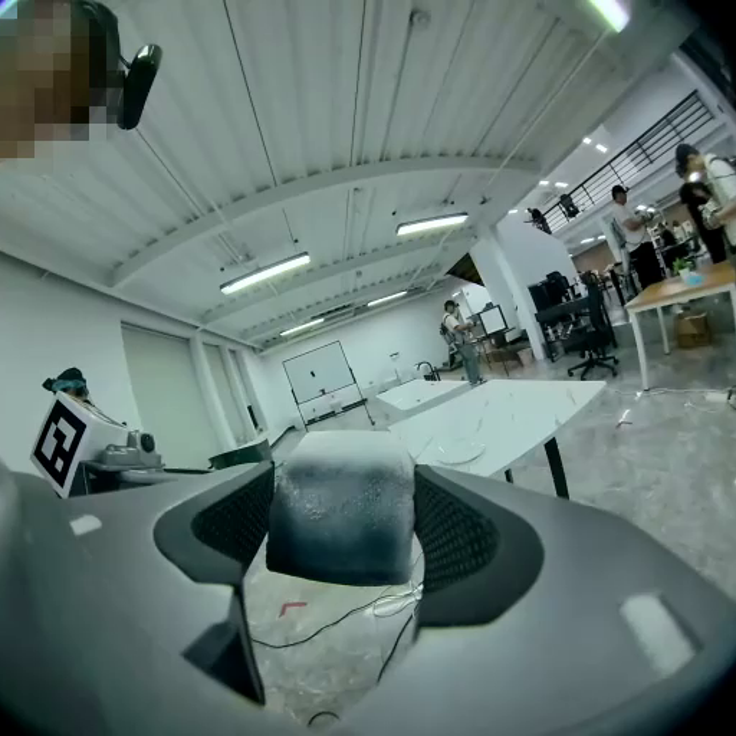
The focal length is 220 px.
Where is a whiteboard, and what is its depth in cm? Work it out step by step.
Position in the image: (319, 371)
Edges: (291, 383), (346, 361)
Apparent size = sqrt((346 - 291)^2 + (383 - 361)^2) = 59 px
Actual size ≈ 119.0 cm
Depth = focal length * actual size / apparent size = 220 * 119.0 / 59 = 443.7 cm
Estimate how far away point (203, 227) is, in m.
1.59
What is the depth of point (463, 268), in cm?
497.6
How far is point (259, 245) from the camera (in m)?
2.42
